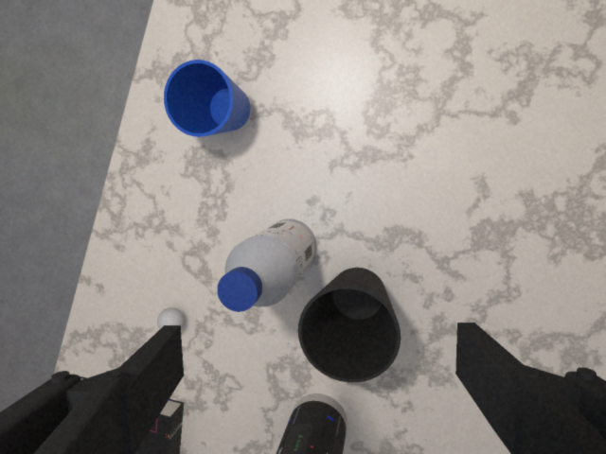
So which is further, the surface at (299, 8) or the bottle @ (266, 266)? The surface at (299, 8).
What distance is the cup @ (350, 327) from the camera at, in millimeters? Approximately 433 mm.
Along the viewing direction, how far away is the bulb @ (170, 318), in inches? Approximately 18.5 in.
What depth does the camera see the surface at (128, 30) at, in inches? Approximately 44.6 in.
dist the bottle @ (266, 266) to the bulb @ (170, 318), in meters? Approximately 0.206 m.
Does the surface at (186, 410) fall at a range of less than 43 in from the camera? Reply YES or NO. YES.
